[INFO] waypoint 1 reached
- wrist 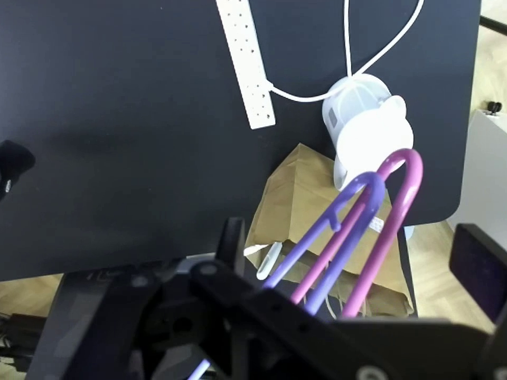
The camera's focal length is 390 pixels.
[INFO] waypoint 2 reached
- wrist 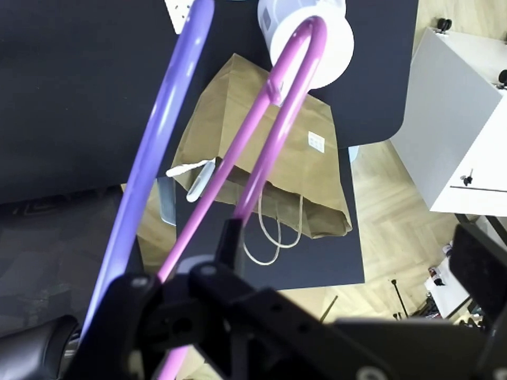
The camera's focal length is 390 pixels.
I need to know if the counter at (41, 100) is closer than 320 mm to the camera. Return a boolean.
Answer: False
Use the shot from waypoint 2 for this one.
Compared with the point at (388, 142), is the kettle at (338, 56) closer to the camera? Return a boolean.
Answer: True
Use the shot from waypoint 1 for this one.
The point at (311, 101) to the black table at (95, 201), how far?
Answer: The Euclidean distance from the point at (311, 101) to the black table at (95, 201) measures 540 mm.
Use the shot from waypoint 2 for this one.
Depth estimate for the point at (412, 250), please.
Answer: The picture puts the point at (412, 250) at a depth of 2370 mm.
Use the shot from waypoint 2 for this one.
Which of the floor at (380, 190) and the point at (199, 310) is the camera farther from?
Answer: Between the point at (199, 310) and the floor at (380, 190), the one that lies farther from the camera is the floor at (380, 190).
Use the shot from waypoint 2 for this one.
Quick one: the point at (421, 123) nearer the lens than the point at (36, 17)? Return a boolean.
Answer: False
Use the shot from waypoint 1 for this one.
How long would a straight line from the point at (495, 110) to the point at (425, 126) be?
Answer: The straight-line distance between the point at (495, 110) and the point at (425, 126) is 937 mm.
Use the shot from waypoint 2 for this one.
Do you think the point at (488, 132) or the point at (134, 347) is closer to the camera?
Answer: Between the point at (488, 132) and the point at (134, 347), the one that comes first in depth is the point at (134, 347).
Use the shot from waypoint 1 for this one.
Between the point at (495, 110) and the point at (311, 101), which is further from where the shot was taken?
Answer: When the point at (311, 101) and the point at (495, 110) are compared by camera distance, the farther is the point at (495, 110).
